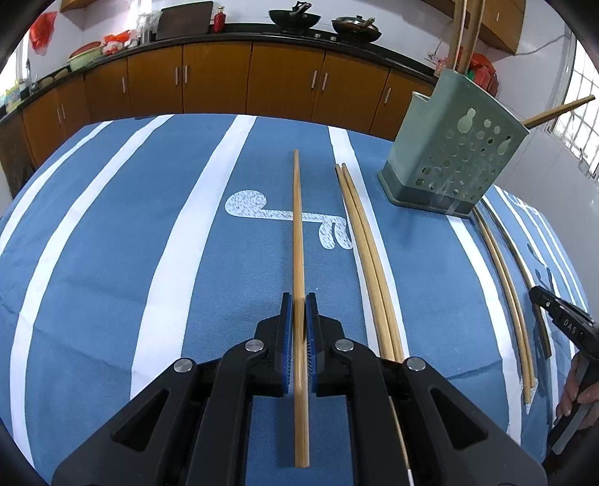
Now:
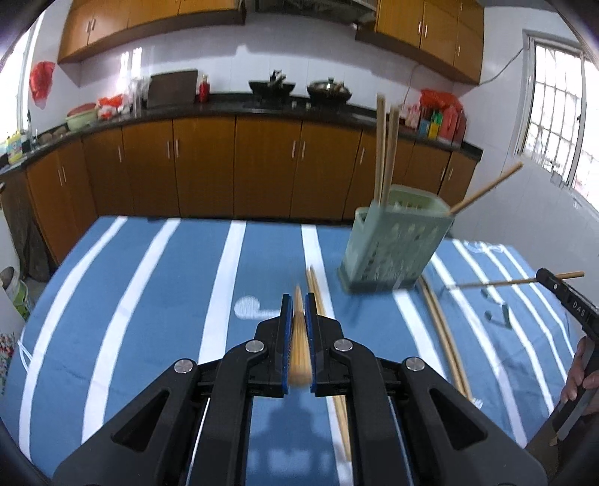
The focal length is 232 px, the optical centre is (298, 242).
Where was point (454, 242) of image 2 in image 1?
[496, 187]
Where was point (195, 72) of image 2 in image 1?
[210, 3]
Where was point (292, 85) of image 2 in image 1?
[317, 17]
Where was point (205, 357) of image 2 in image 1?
[164, 279]
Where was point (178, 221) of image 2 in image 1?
[171, 115]
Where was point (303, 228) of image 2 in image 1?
[330, 127]
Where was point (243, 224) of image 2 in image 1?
[253, 117]
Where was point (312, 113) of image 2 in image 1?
[336, 45]
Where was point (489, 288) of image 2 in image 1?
[532, 245]
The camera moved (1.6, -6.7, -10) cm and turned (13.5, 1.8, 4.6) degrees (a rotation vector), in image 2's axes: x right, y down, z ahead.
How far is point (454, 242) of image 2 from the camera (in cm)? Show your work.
Same point in image 1: (496, 187)
Lens distortion: too large to triangulate
Depth by eye: about 50.2 cm
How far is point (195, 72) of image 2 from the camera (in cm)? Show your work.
Same point in image 1: (210, 3)
Lens distortion: too large to triangulate
Depth by eye: about 127.6 cm
